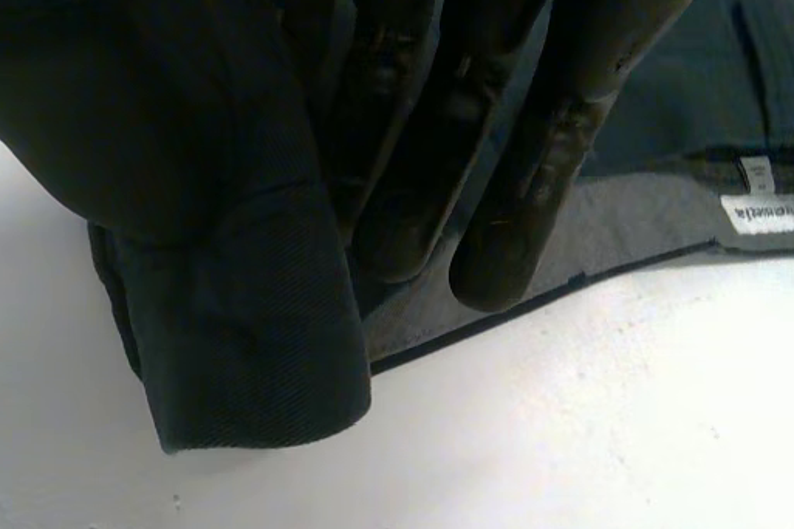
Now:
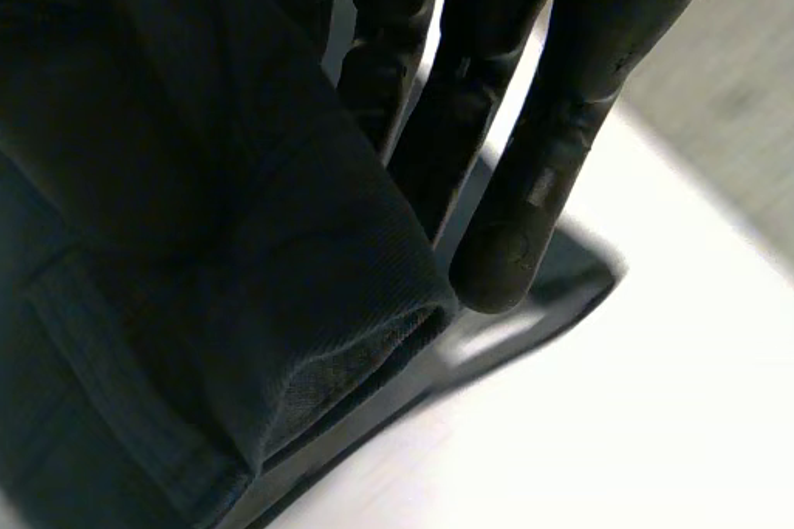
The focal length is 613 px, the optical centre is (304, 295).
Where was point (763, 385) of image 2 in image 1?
out of view
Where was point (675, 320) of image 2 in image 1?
out of view
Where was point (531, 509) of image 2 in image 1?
[761, 397]
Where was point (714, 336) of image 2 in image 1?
out of view
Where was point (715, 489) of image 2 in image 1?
out of view
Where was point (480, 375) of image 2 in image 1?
[746, 256]
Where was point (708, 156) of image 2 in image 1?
out of view
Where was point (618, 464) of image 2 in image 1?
out of view
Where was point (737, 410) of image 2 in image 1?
out of view
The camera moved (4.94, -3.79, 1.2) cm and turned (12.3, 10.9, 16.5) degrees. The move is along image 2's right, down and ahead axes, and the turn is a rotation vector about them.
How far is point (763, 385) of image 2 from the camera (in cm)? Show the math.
Match in image 1: out of view, so can't triangulate
Depth ≈ 39.5 cm
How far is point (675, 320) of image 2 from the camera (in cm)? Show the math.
Match in image 1: out of view, so can't triangulate
Depth ≈ 38.8 cm
